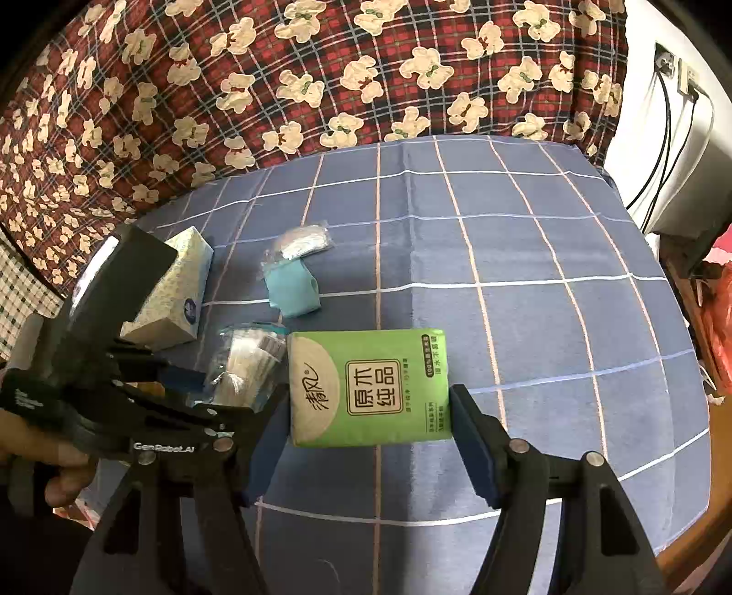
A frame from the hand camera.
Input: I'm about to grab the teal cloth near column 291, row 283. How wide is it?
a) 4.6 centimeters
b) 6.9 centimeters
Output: a) 4.6 centimeters
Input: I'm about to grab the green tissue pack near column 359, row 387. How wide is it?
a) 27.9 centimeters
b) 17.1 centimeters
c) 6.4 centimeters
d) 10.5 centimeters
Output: c) 6.4 centimeters
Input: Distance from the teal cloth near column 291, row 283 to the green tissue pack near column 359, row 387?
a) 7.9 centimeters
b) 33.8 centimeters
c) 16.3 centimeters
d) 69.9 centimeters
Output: c) 16.3 centimeters
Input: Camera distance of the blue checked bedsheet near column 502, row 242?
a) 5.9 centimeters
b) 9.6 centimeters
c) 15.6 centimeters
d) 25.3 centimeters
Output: d) 25.3 centimeters
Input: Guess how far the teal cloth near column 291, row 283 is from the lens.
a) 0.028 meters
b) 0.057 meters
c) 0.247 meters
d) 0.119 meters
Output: c) 0.247 meters
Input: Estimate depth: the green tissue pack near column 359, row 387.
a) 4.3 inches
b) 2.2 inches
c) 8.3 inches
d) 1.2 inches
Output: a) 4.3 inches
